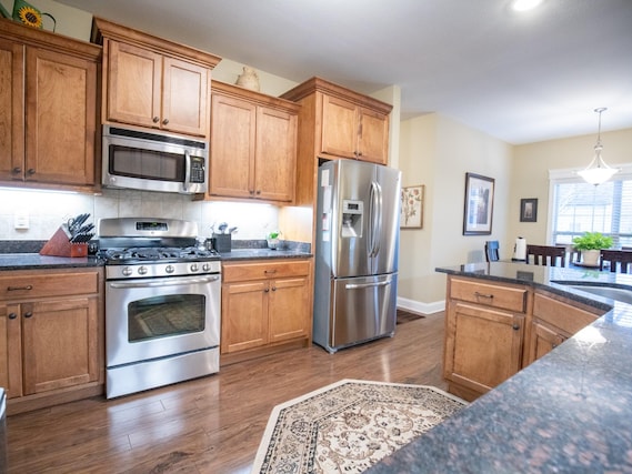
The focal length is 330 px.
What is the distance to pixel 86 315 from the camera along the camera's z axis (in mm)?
2023

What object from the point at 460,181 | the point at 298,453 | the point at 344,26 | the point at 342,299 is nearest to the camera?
the point at 298,453

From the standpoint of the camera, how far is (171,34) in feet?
9.10

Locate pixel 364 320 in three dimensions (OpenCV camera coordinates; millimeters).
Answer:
(472, 819, 3232)

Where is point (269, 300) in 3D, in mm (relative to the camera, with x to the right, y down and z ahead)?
(-413, 556, 2851)

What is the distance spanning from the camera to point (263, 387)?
2.36 metres

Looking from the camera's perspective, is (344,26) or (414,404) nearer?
(414,404)

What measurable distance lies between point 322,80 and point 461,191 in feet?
9.75

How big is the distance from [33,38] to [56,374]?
2140 mm

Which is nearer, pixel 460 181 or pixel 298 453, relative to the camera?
pixel 298 453

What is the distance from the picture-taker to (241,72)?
328 centimetres

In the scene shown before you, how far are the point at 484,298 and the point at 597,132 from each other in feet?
16.0

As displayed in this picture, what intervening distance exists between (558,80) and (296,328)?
145 inches

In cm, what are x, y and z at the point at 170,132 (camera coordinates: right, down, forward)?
(-114, -81, 250)

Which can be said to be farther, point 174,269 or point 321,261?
point 321,261

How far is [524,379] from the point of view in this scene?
25.3 inches

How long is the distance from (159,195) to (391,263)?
230 centimetres

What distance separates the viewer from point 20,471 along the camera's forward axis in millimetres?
1472

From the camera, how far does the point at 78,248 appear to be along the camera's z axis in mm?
2204

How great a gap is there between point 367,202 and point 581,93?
2.90m

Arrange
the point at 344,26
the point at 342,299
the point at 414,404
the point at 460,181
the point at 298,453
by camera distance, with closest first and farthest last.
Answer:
1. the point at 298,453
2. the point at 414,404
3. the point at 344,26
4. the point at 342,299
5. the point at 460,181

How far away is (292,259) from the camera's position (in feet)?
9.78

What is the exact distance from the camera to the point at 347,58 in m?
3.12
